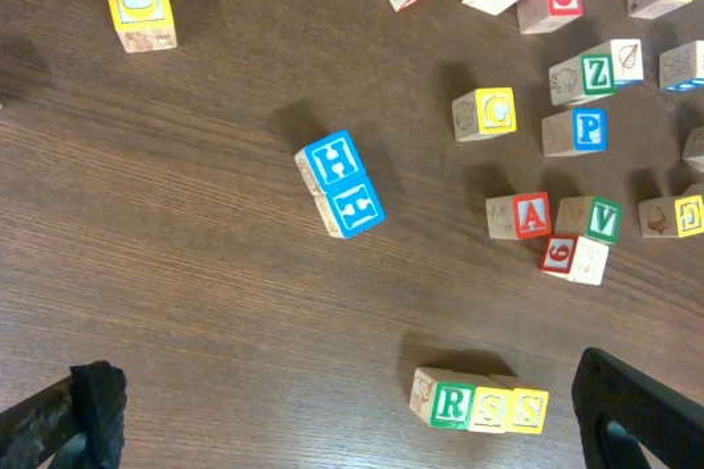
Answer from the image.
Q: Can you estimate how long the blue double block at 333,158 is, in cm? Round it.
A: 6 cm.
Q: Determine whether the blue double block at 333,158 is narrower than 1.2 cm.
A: No.
